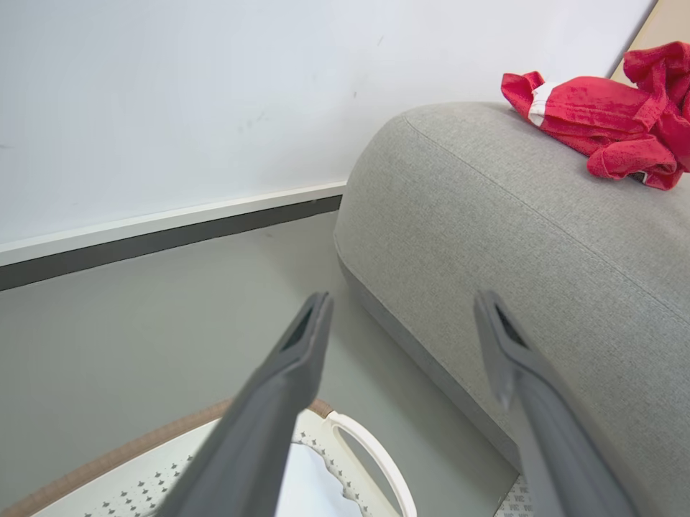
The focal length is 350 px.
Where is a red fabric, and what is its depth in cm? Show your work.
Pixel: (648, 128)
Endpoints: (615, 178), (650, 49)
Span in pixels = √((650 − 615)² + (178 − 49)²) = 134 px
Physical span ≈ 13.5 cm
Distance = focal length × physical span / span in pixels = 350 × 13.5 / 134 = 35.3 cm
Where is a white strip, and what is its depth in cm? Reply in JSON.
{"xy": [35, 250], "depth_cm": 43.2}
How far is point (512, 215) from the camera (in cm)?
34.7
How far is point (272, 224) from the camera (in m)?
0.703
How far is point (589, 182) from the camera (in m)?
0.365
